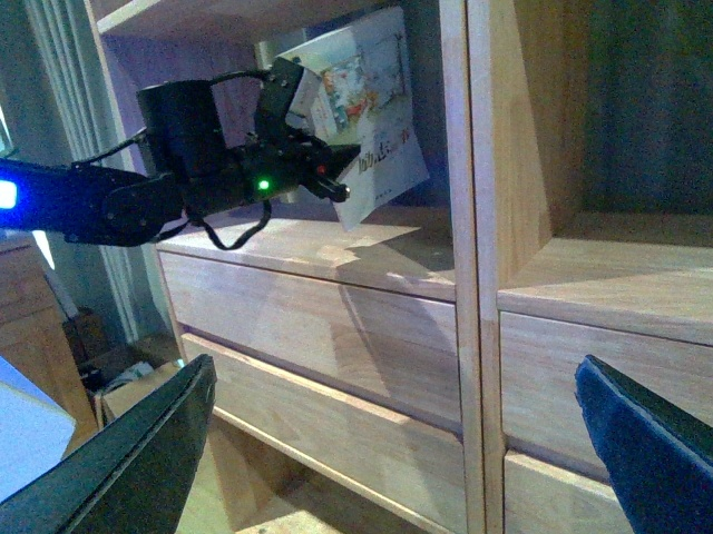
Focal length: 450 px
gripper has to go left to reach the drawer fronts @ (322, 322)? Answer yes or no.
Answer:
Yes.
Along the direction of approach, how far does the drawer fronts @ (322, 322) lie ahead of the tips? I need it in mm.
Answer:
359 millimeters along the approach axis.
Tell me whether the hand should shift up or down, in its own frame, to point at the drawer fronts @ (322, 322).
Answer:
Shift down.
